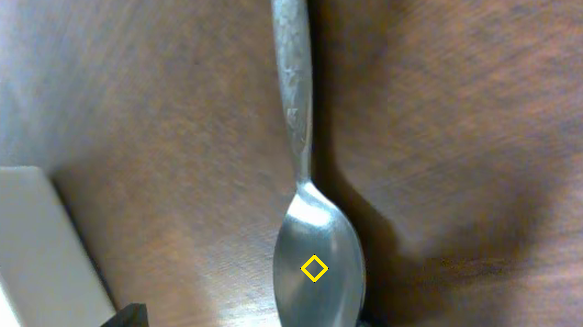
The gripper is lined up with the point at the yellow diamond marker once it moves 2 cm right and 2 cm up.
